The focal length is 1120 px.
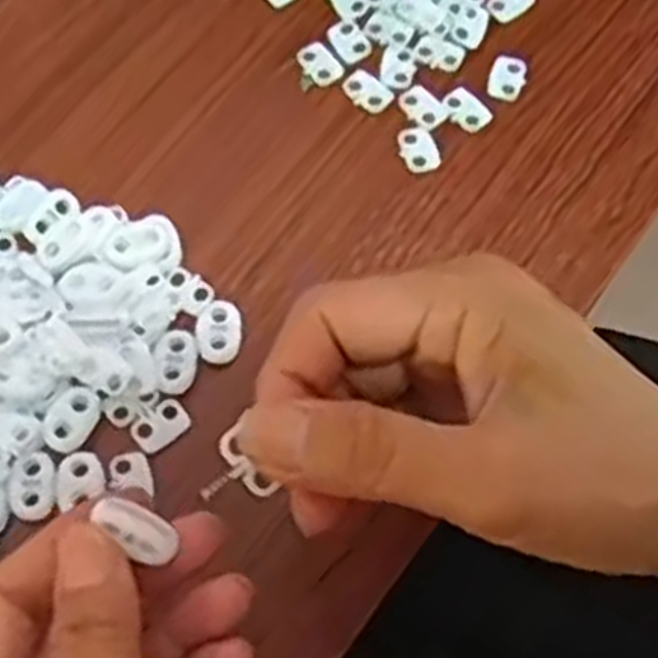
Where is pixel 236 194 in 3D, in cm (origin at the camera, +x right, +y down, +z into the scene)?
(-3.4, -4.9, 41.3)

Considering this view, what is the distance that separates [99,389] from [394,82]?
0.164 meters

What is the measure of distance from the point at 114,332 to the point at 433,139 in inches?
5.51

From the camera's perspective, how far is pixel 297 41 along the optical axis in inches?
17.38

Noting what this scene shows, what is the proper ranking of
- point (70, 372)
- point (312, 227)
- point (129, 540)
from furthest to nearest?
point (312, 227) → point (70, 372) → point (129, 540)

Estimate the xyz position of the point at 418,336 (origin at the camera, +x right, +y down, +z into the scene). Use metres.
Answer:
(0.022, 0.002, 0.276)

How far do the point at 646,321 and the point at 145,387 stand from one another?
2.206 feet

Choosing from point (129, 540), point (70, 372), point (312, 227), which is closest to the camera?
point (129, 540)

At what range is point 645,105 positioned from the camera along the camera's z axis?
17.20 inches

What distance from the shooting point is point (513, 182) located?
42.1cm

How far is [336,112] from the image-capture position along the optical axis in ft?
1.405

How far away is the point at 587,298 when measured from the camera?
407 mm

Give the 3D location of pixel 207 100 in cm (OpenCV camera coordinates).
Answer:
(-4.6, -8.6, 42.8)

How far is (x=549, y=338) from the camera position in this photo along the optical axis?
0.267m

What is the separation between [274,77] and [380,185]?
0.203ft

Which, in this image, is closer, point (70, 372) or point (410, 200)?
point (70, 372)

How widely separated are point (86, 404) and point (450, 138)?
0.167 metres

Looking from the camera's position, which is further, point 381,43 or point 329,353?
point 381,43

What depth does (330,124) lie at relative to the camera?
427 mm

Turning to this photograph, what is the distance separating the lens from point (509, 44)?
442mm

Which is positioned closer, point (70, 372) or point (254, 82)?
point (70, 372)

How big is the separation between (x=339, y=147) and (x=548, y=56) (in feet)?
0.302

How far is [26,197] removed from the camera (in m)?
0.404
